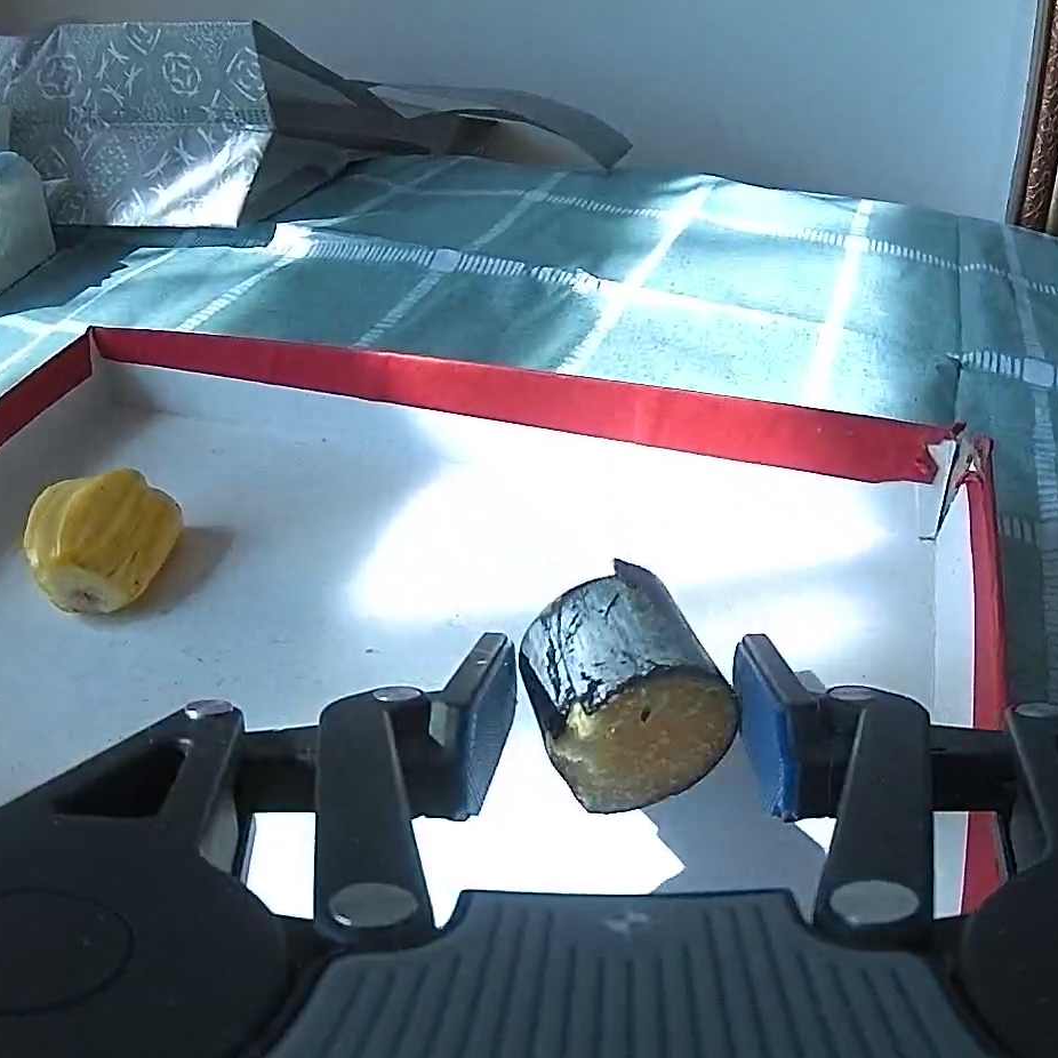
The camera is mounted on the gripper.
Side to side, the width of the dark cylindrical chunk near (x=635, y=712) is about 3 cm.
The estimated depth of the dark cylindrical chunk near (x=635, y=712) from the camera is 12 cm.
